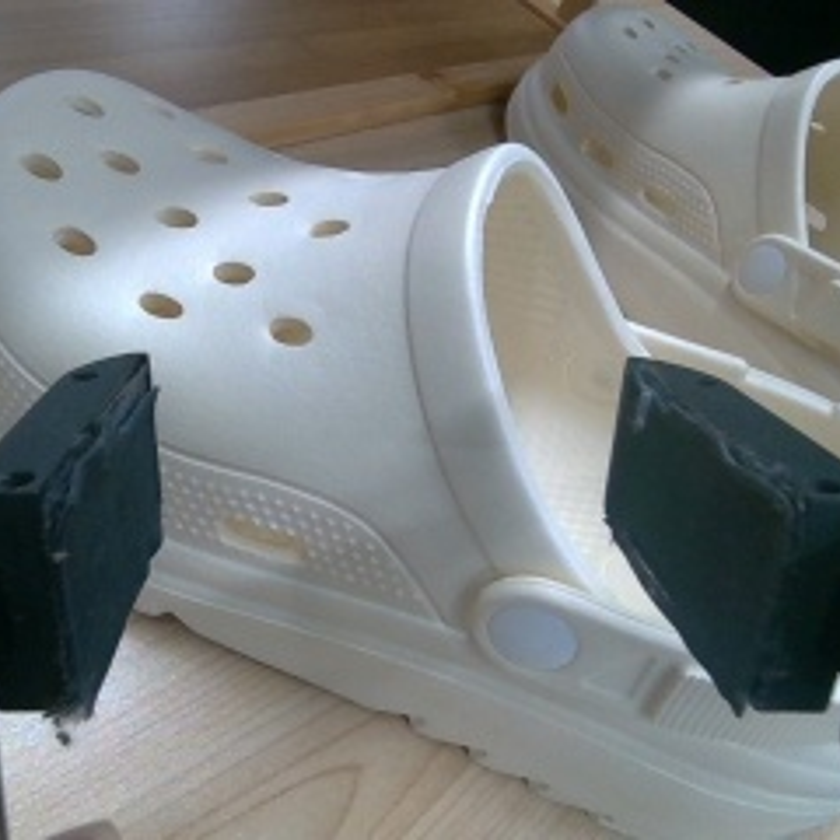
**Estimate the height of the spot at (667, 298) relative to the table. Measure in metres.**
About 0.021 m

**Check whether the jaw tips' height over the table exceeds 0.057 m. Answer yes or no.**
Yes

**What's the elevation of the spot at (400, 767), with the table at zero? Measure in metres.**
About 0.000 m

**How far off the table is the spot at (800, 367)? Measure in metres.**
About 0.043 m

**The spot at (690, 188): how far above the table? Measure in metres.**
About 0.051 m

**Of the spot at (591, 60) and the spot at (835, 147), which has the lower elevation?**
The spot at (591, 60)

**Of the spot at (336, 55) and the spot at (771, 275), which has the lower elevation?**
The spot at (336, 55)

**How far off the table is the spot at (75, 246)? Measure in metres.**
About 0.056 m

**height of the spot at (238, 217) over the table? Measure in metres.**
About 0.067 m

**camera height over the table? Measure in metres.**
About 0.175 m

